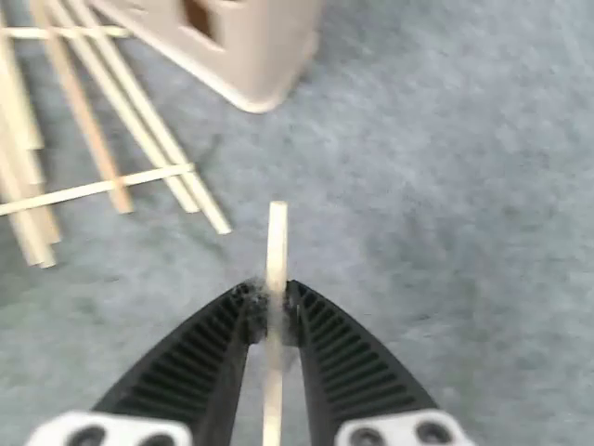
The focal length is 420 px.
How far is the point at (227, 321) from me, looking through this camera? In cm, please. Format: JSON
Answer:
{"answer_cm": 11.4}
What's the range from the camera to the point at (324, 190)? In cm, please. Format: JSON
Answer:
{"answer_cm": 26.9}
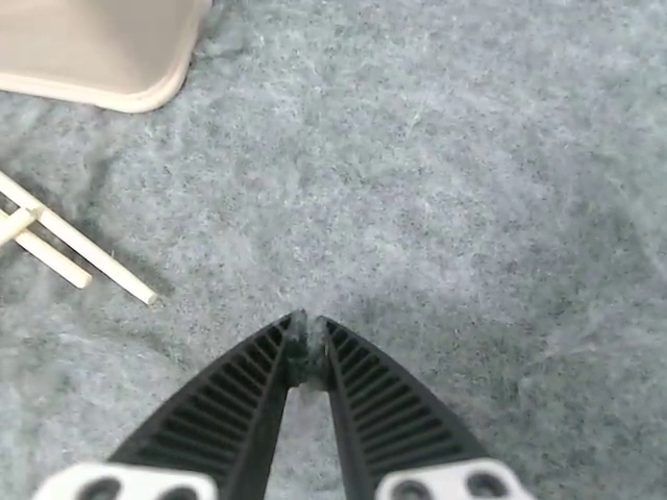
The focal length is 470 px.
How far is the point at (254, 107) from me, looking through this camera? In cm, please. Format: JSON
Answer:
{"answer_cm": 19.1}
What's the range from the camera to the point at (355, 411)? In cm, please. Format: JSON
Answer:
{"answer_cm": 9.7}
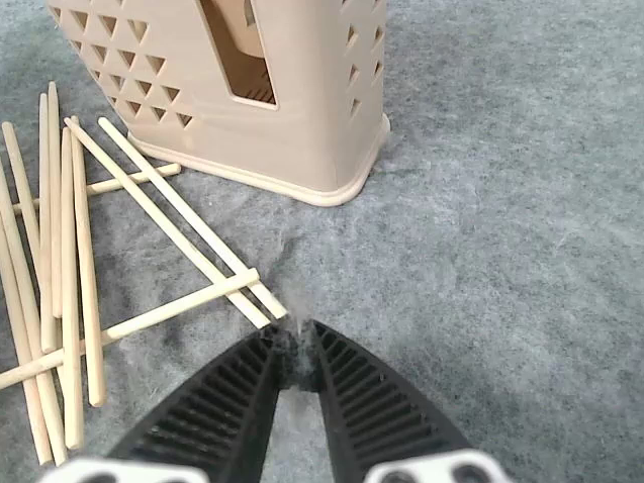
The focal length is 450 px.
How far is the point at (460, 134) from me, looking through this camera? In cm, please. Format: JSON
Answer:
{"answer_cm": 24.2}
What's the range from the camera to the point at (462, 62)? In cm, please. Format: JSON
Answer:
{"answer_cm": 27.5}
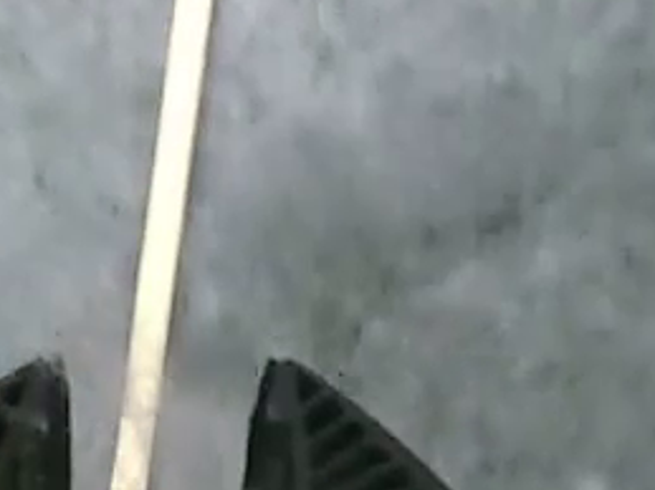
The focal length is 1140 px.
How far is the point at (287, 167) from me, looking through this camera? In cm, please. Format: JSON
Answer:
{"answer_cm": 19.1}
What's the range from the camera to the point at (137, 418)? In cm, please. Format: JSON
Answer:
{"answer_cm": 18.6}
